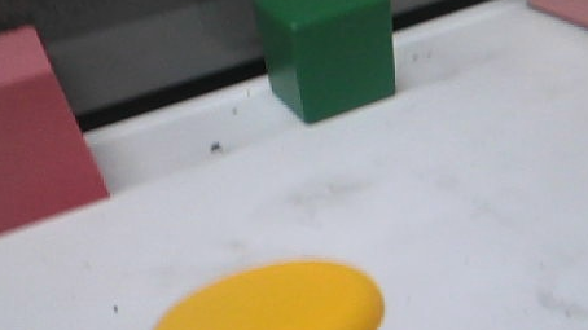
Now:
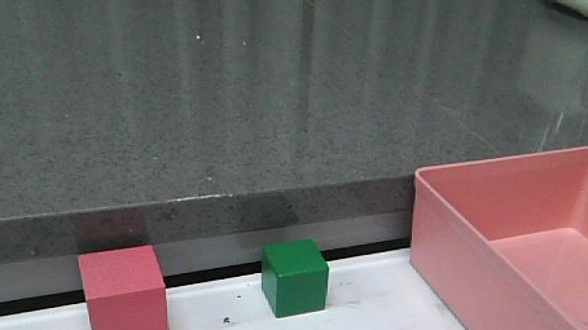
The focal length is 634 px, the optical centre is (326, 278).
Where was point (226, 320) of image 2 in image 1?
[214, 147]
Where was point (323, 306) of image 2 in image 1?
[391, 91]
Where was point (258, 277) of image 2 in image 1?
[263, 80]
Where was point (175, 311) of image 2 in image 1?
[119, 152]
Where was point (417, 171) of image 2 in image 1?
out of view
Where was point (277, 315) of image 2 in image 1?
[309, 120]
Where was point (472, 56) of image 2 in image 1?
out of view
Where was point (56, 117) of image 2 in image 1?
out of view
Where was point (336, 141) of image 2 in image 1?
out of view
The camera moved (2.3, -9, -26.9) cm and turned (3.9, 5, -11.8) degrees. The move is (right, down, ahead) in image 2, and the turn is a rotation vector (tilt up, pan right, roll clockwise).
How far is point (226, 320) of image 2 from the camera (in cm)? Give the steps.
Match in image 1: (214, 147)
Lens distortion: small
With the camera's turn undone = (214, 147) rotated by (-3.9, -5, 11.8) degrees = (183, 163)
Disparity in y = 163 − 320 = -157 px
Pixels from centre = 163 − 278 = -115 px
Depth = (focal length × move down − pixels from centre × move ahead) ÷ disparity = (634 × (-9) − (-115) × (-26.9)) ÷ (-157) = (-5706 − 3093.5) ÷ (-157) = -8799.5 ÷ (-157) = 56.0 cm
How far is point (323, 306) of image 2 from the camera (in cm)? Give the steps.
Match in image 1: (391, 91)
Lens distortion: small
With the camera's turn undone = (391, 91) rotated by (-3.9, -5, 11.8) degrees = (367, 149)
Disparity in y = 149 − 306 = -157 px
Pixels from centre = 149 − 278 = -129 px
Depth = (focal length × move down − pixels from centre × move ahead) ÷ disparity = (634 × (-9) − (-129) × (-26.9)) ÷ (-157) = (-5706 − 3470.1) ÷ (-157) = -9176.1 ÷ (-157) = 58.4 cm
